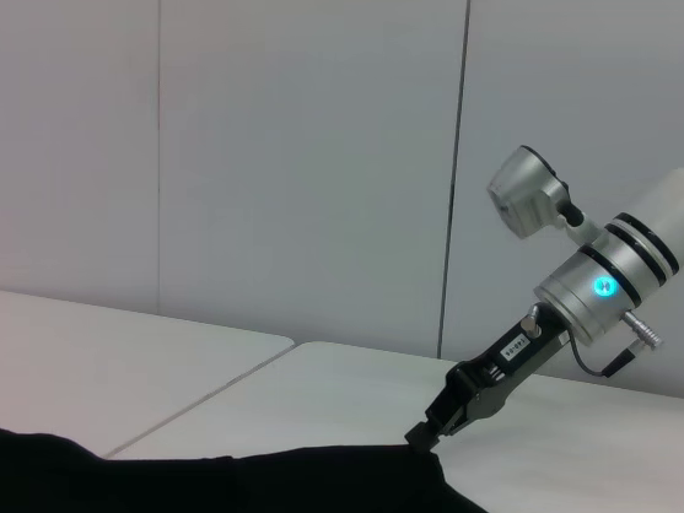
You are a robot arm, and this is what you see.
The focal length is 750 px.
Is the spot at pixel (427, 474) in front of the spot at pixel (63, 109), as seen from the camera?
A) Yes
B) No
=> A)
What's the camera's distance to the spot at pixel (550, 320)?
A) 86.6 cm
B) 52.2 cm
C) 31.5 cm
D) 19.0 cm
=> B)
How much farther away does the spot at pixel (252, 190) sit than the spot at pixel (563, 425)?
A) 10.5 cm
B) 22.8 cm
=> B)
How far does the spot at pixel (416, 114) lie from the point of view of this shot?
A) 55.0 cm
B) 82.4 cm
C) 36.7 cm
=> B)
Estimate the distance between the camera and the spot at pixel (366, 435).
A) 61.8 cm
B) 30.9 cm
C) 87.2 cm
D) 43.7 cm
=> A)
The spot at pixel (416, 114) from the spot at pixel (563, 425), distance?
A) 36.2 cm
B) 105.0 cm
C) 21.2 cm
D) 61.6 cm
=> A)
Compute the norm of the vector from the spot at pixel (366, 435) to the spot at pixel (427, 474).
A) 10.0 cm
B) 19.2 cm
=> A)
